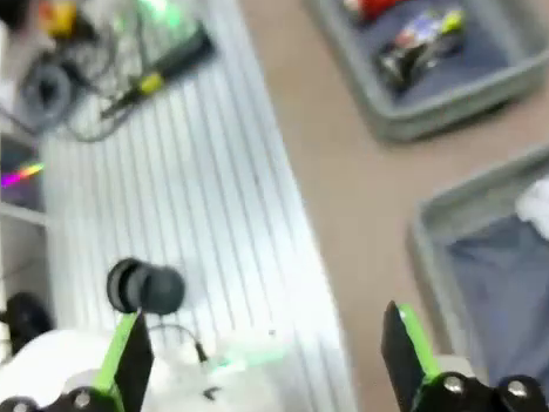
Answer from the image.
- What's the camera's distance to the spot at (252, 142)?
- approx. 0.689 m
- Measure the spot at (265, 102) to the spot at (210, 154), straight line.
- approx. 0.125 m
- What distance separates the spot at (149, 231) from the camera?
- approx. 0.707 m
